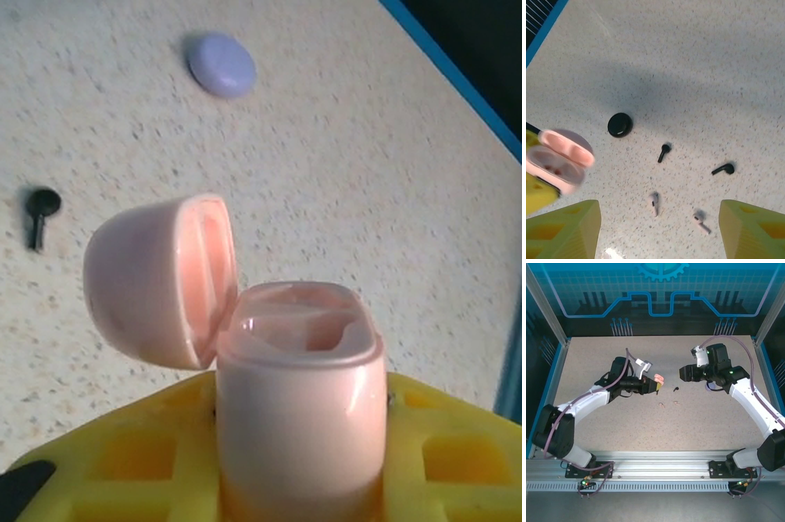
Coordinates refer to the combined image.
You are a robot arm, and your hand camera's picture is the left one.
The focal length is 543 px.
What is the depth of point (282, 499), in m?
0.064
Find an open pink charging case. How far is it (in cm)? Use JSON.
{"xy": [297, 389], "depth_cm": 6.2}
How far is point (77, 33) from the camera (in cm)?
33.3
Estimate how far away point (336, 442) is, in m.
0.063
